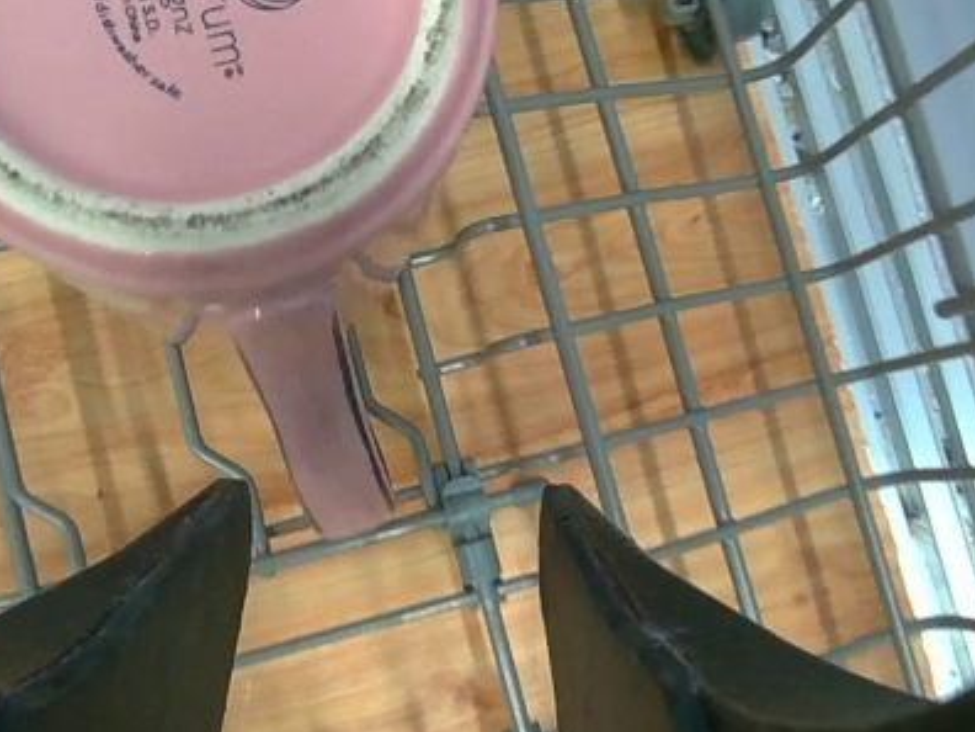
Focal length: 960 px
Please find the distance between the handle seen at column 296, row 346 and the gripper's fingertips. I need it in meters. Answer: 0.029 m
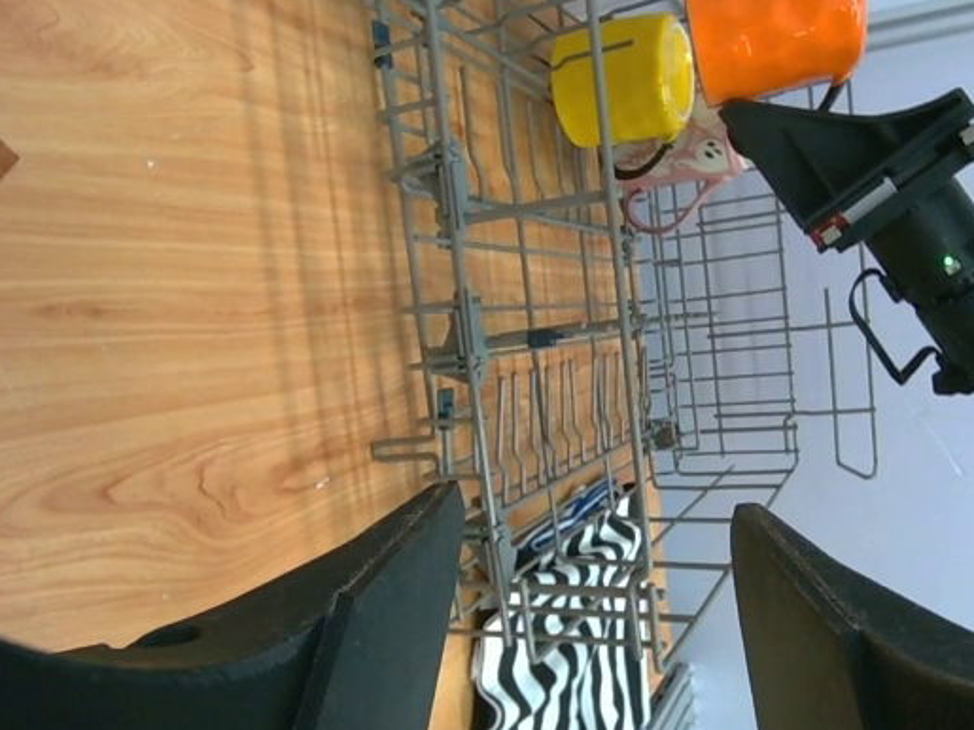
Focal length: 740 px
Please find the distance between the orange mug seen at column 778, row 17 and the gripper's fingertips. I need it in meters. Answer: 0.312 m
